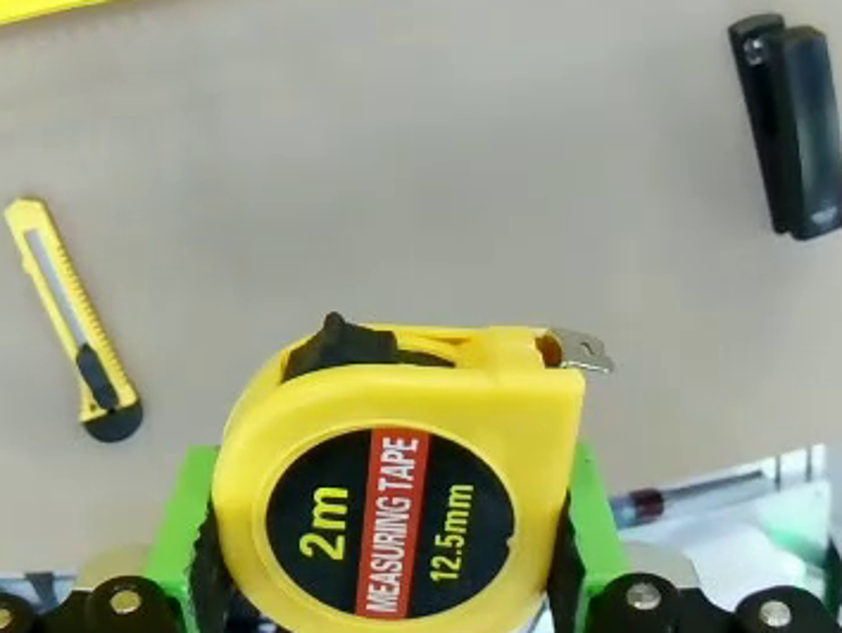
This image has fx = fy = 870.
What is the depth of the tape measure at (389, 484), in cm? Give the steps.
Real span: about 4.9 cm
Opposite edges: (215, 474), (564, 496)
Apparent span = sqrt((564 - 215)^2 + (496 - 474)^2) = 350 px
Distance from the camera = focal length * real span / apparent span = 870 * 4.9 / 350 = 12.2 cm
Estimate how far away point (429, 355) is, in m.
0.117
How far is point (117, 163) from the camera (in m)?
0.442
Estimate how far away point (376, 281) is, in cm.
45.7
